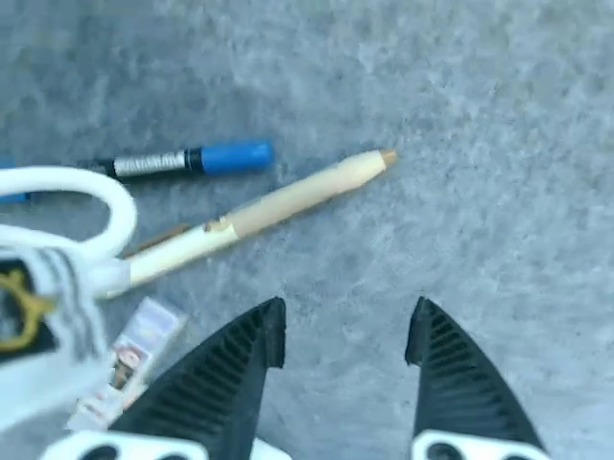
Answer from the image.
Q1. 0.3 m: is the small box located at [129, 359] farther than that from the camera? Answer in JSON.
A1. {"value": false}

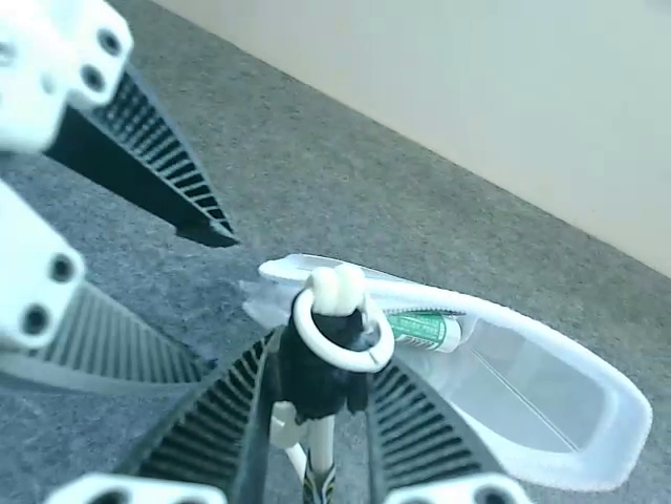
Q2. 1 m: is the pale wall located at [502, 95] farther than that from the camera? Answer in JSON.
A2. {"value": false}

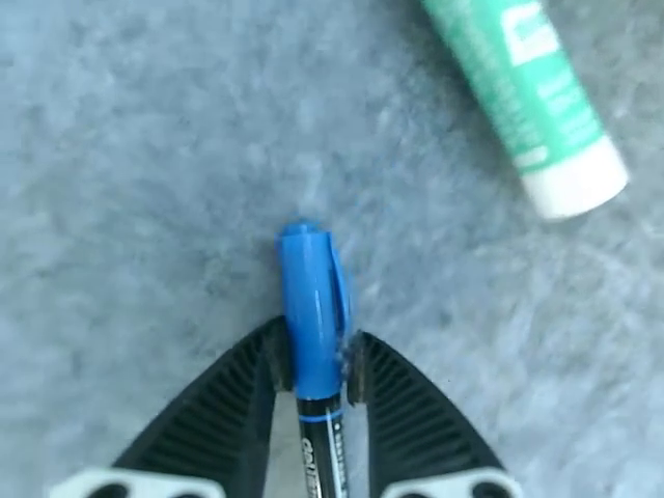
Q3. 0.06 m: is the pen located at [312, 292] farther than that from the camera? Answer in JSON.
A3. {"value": true}

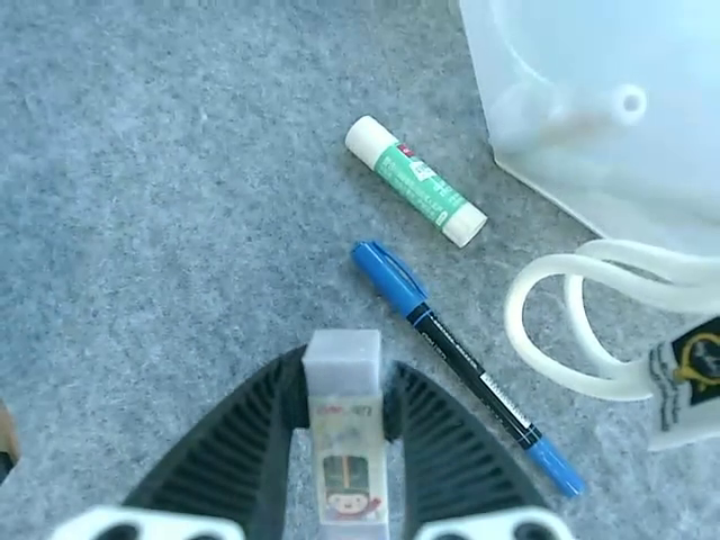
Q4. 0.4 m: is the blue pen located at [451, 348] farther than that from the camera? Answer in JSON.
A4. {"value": false}

